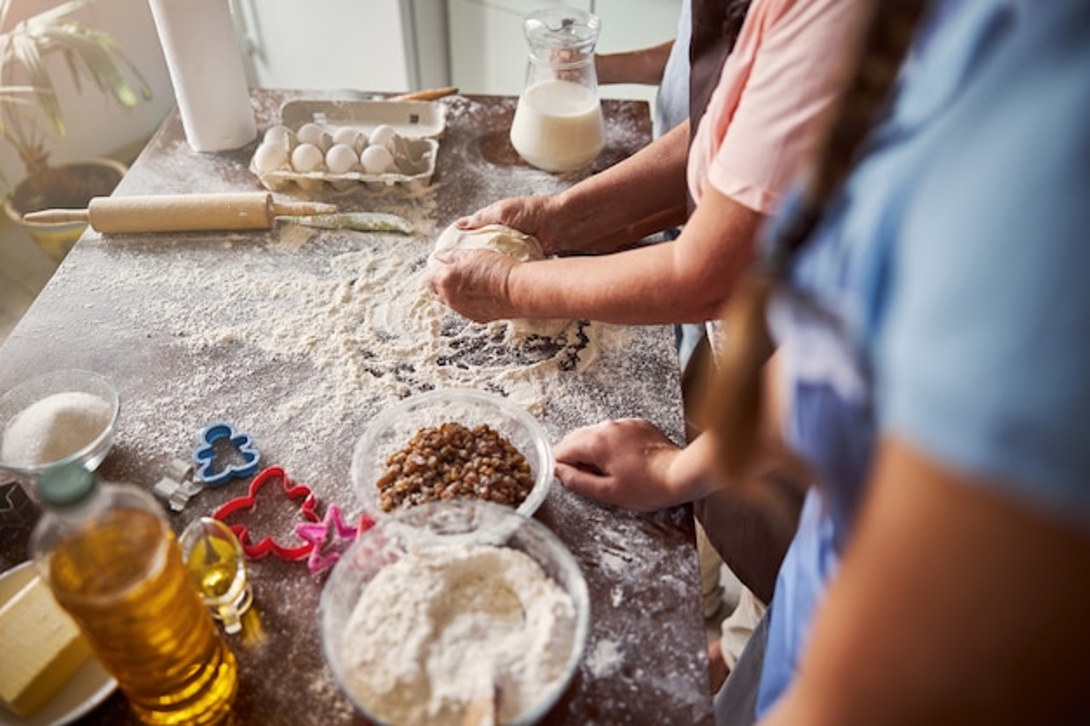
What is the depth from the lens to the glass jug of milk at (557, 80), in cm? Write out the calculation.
Opposite edges: (555, 6), (555, 173)
Actual span parallel to the image plane ≈ 31.4 cm
Span in the image = 173 - 6 = 167 px
Focal length ≈ 770 px
Depth = focal length × actual span / span in the image = 770 × 31.4 / 167 = 144.8 cm
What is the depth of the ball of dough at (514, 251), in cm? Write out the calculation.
Opposite edges: (445, 228), (569, 324)
Actual span parallel to the image plane ≈ 25.3 cm
Span in the image = √((569 - 445)² + (324 - 228)²) = 157 px
Depth = focal length × actual span / span in the image = 770 × 25.3 / 157 = 124.1 cm
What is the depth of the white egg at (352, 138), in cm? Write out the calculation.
Opposite edges: (335, 132), (366, 143)
Actual span parallel to the image plane ≈ 6.4 cm
Span in the image = √((366 - 335)² + (143 - 132)²) = 33 px
Depth = focal length × actual span / span in the image = 770 × 6.4 / 33 = 149.3 cm
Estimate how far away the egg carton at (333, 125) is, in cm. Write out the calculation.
Opposite edges: (257, 147), (439, 145)
Actual span parallel to the image plane ≈ 37.1 cm
Span in the image = √((439 - 257)² + (147 - 145)²) = 182 px
Depth = focal length × actual span / span in the image = 770 × 37.1 / 182 = 157.0 cm
